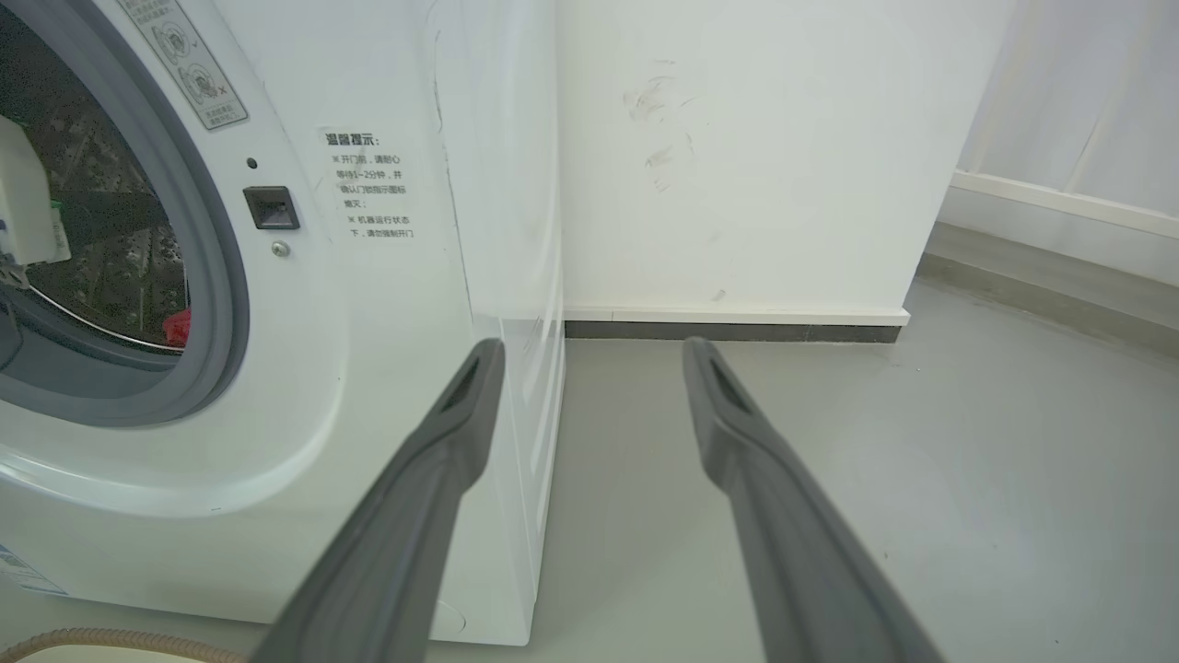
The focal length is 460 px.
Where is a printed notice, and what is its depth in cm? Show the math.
Pixel: (366, 176)
Endpoints: (364, 130), (372, 244)
Apparent size = sqrt((372 - 364)^2 + (244 - 130)^2) = 114 px
Actual size ≈ 5.0 cm
Depth = focal length * actual size / apparent size = 460 * 5.0 / 114 = 20.2 cm
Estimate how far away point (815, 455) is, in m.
0.693
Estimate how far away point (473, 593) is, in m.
0.398
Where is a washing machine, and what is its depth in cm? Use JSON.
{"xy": [280, 228], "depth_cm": 23.1}
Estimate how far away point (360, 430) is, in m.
0.285
